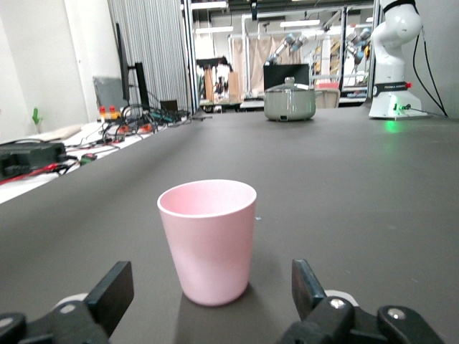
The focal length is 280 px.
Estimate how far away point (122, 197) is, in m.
0.45
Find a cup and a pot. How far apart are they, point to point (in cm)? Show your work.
Cup: at (219, 258), depth ≈ 19.6 cm
Pot: at (289, 100), depth ≈ 124.0 cm
Difference in the image plane ≈ 47.3 cm
Depth difference = 124.0 - 19.6 = 104.4 cm
Total distance = √(difference in the image plane² + depth difference²) = √(47.3² + 104.4²) = 114.6 cm
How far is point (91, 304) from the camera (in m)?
0.12
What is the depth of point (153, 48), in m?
2.93
